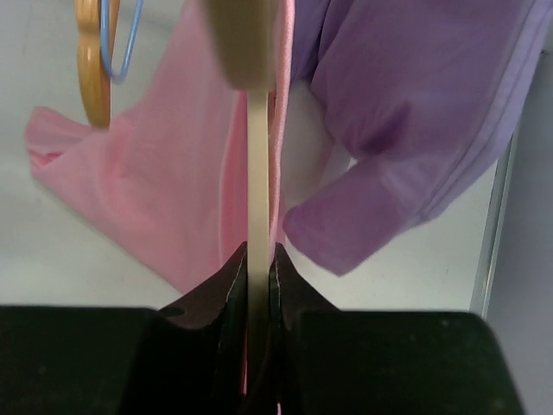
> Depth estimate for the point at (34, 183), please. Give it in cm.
Approximately 43.3 cm.
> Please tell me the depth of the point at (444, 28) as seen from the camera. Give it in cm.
Estimated at 20.8 cm.
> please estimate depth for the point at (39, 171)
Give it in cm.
About 43.4 cm.
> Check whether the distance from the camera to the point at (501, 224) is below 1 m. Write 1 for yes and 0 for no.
1
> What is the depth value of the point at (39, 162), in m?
0.435 m from the camera.
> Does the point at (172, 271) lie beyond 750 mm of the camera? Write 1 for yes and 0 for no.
0
